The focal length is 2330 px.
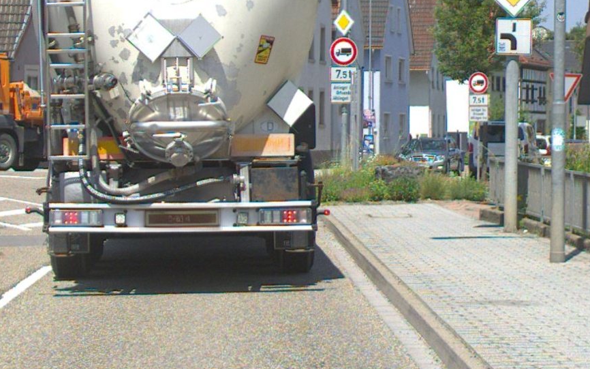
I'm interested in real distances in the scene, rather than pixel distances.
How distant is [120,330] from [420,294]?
2.74 meters

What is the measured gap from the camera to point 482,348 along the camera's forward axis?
47.1 ft

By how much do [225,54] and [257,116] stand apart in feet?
2.33

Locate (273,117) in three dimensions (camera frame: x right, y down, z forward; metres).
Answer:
(-0.19, -0.58, 20.25)

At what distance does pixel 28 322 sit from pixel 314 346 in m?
3.03

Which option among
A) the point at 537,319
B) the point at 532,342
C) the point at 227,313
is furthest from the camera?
the point at 227,313

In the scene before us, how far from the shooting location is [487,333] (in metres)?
15.2

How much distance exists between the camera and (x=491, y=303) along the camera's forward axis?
17.5 meters

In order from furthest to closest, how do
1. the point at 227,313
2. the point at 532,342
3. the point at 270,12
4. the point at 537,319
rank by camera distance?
the point at 270,12 → the point at 227,313 → the point at 537,319 → the point at 532,342

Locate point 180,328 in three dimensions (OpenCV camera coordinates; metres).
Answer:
(-0.84, 1.05, 17.21)

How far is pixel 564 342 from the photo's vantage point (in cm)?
1452

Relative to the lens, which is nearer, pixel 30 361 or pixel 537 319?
pixel 30 361

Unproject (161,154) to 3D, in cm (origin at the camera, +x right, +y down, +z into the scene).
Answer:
(-114, -25, 1999)

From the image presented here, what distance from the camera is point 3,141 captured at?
193 feet

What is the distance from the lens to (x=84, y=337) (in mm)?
16563

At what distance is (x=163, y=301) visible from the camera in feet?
65.1

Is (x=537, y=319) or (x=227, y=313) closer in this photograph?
(x=537, y=319)

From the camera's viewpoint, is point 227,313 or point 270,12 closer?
point 227,313

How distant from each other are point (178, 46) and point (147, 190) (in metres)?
1.32

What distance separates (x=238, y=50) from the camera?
64.5 ft

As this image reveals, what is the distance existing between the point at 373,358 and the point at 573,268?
6.86 m

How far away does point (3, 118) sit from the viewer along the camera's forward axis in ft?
190

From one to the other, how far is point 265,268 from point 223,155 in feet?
12.8
